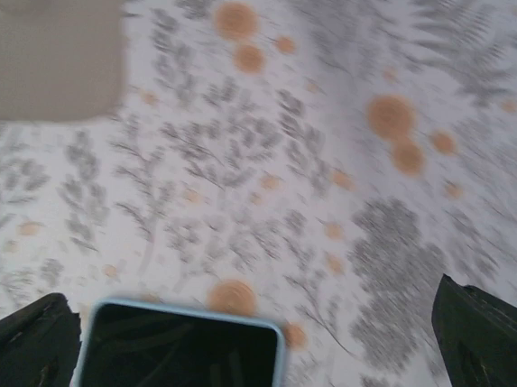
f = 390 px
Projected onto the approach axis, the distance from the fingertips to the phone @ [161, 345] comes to 13.6 cm.
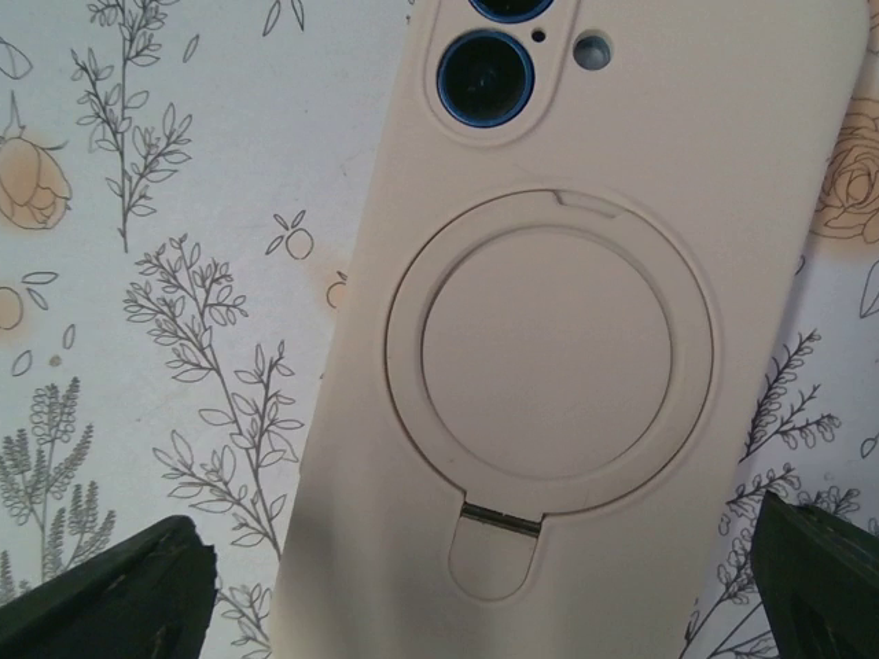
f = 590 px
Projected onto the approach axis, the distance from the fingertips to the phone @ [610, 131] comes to 4.5 cm.
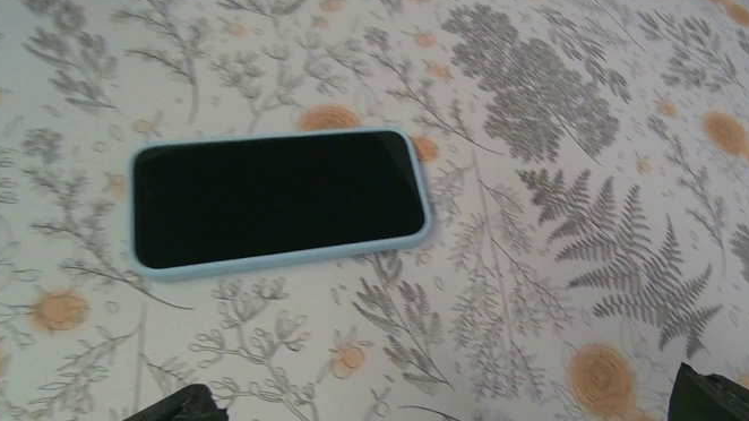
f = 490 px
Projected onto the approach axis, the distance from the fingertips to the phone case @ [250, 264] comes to 13.9 cm.
